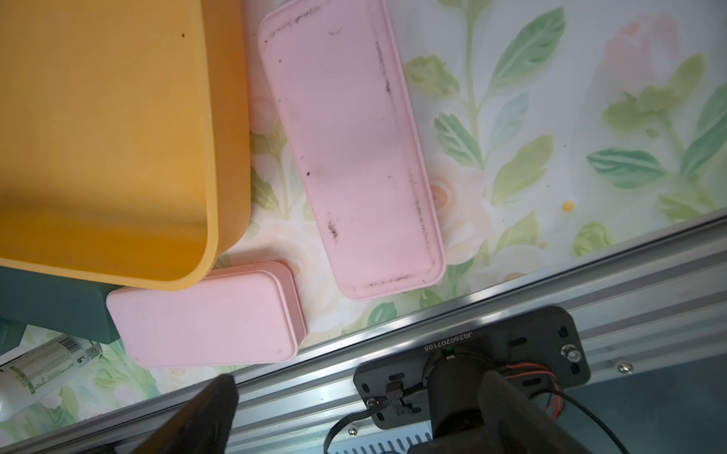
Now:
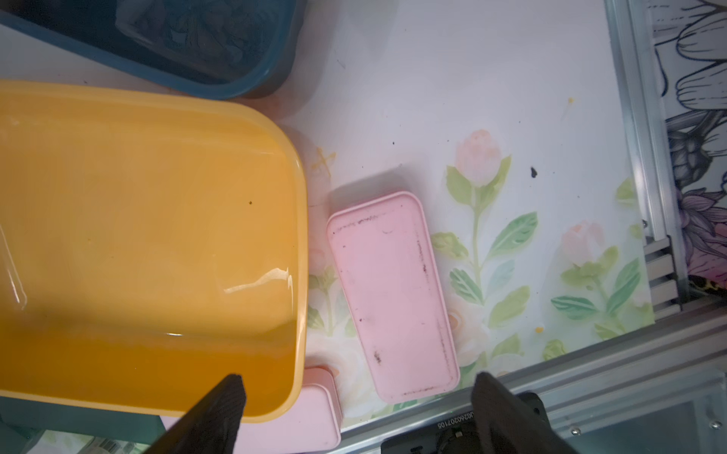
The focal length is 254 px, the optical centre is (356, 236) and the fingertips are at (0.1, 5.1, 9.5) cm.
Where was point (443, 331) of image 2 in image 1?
[419, 188]
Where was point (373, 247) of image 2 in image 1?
[317, 58]
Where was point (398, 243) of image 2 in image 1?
[350, 49]
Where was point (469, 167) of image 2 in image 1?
out of view
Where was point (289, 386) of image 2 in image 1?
[203, 246]
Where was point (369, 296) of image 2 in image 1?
[316, 138]
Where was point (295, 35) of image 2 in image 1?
out of view
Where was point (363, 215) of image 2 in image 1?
[301, 8]
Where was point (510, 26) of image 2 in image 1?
out of view
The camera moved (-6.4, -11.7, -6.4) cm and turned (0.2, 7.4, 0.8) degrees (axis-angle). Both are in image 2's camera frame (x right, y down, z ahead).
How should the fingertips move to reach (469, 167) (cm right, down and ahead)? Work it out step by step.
Same point in image 1: out of view, so can't triangulate
Depth by eye ≈ 23.5 cm
Right of the camera ≈ 10.4 cm
Down from the camera ≈ -6.0 cm
Offset = (right, down, depth) − fingertips = (10.4, -6.0, 23.5) − (0.1, 5.1, 9.5) = (10.3, -11.1, 14.0) cm
Between the fingers? no
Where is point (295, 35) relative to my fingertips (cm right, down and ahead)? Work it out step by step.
Same point in image 1: out of view, so can't triangulate
Depth by eye ≈ 19.0 cm
Right of the camera ≈ -4.6 cm
Down from the camera ≈ -14.1 cm
Offset = (right, down, depth) − fingertips = (-4.6, -14.1, 19.0) − (0.1, 5.1, 9.5) = (-4.7, -19.2, 9.5) cm
Between the fingers? no
